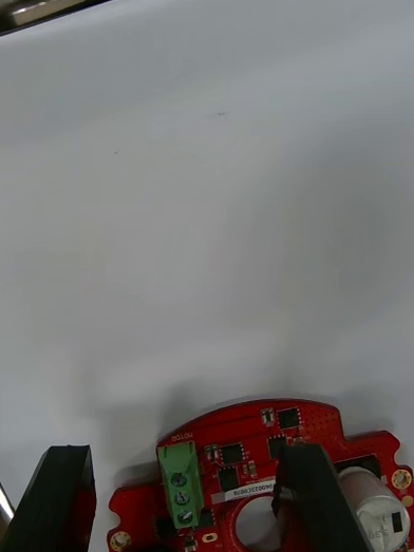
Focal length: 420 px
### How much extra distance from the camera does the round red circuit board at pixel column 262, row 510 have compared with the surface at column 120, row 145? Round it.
roughly 1 in

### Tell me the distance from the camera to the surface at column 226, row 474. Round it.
roughly 5 in

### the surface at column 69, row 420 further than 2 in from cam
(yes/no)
yes

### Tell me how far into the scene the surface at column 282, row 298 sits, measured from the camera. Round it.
roughly 5 in

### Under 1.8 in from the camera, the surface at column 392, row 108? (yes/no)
no

